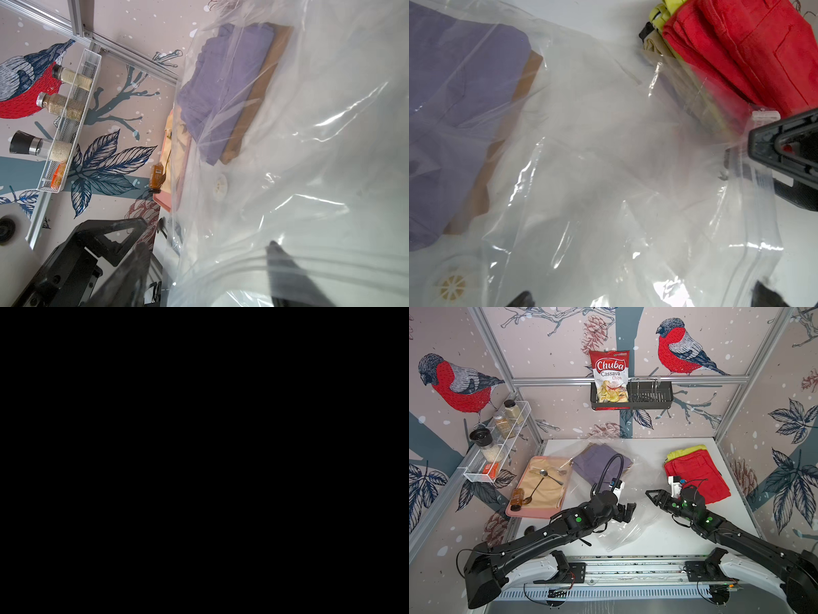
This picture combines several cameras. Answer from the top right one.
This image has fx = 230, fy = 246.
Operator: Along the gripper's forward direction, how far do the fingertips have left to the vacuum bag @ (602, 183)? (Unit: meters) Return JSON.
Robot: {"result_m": 0.204}
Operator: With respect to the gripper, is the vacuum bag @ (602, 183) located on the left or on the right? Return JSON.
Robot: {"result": "left"}
